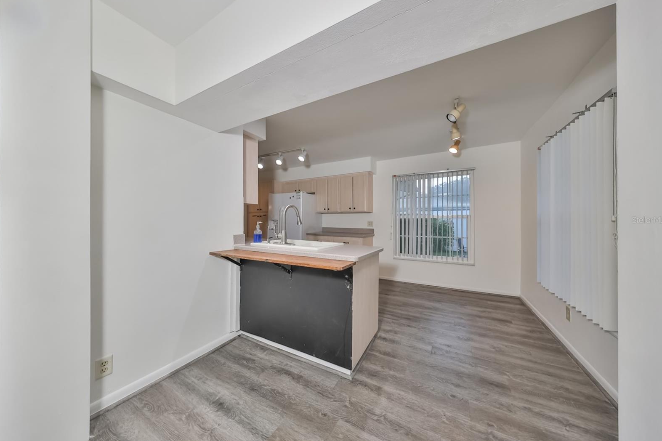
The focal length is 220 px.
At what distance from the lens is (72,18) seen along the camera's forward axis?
1.19 m

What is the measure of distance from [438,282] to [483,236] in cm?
108

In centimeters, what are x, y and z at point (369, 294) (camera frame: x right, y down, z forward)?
(36, 70, 211)

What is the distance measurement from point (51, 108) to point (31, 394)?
140 cm

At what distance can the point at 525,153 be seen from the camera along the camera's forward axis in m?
3.12

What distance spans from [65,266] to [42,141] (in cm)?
64

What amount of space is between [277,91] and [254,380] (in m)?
2.10

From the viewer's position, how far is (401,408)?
145 cm

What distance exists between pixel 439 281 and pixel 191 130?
4225 millimetres

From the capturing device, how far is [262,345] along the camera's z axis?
221 cm

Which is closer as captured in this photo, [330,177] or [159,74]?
[159,74]

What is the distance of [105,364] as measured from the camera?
4.91 feet

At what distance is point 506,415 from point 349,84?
90.5 inches

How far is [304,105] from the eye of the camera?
7.78 feet

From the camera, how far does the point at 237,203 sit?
2414mm

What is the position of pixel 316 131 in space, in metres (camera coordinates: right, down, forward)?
(-0.19, -1.21, 3.04)

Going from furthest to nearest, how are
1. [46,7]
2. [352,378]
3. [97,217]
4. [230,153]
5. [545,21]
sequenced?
[230,153] → [352,378] → [97,217] → [46,7] → [545,21]

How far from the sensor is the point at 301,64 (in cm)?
123

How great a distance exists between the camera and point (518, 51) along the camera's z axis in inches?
61.9

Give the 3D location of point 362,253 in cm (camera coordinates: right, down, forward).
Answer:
(26, 27, 184)

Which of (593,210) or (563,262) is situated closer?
(593,210)

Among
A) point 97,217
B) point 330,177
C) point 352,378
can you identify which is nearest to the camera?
point 97,217

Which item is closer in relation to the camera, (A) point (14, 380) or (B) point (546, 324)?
(A) point (14, 380)
